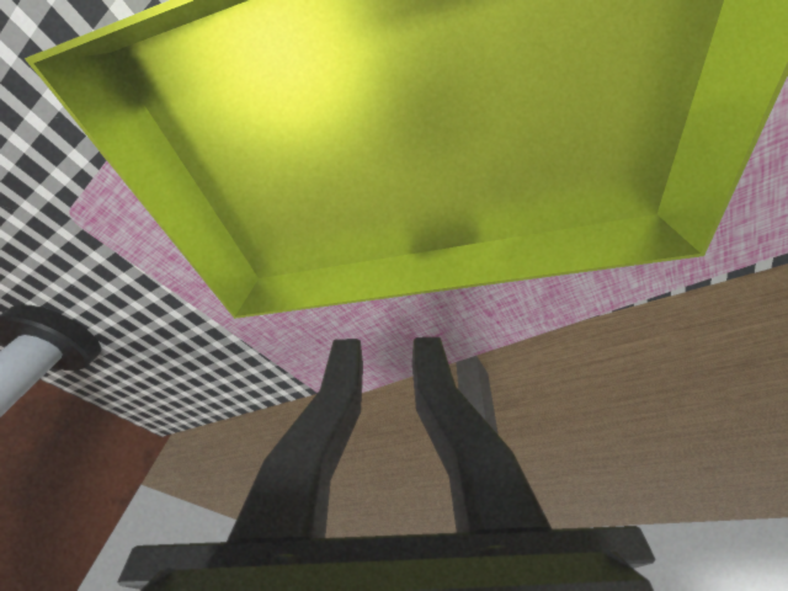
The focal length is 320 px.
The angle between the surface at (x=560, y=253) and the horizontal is 90°.
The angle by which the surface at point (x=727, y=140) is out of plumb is 0°.
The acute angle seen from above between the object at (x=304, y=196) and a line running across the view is 14°.
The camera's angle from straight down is 42°.
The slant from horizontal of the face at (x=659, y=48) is 0°.
